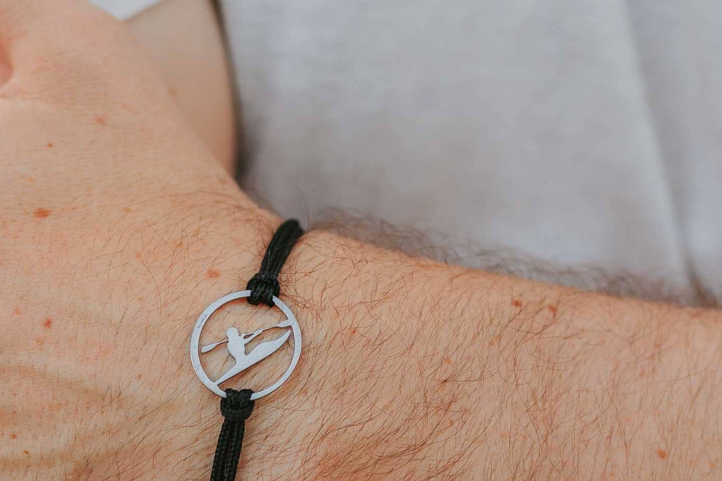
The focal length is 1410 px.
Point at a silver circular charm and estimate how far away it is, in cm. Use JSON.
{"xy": [240, 344], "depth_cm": 27.8}
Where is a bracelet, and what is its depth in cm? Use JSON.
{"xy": [243, 362], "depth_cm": 27.8}
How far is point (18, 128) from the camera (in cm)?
28.3
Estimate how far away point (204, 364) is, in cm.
28.0
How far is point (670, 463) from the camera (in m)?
0.273
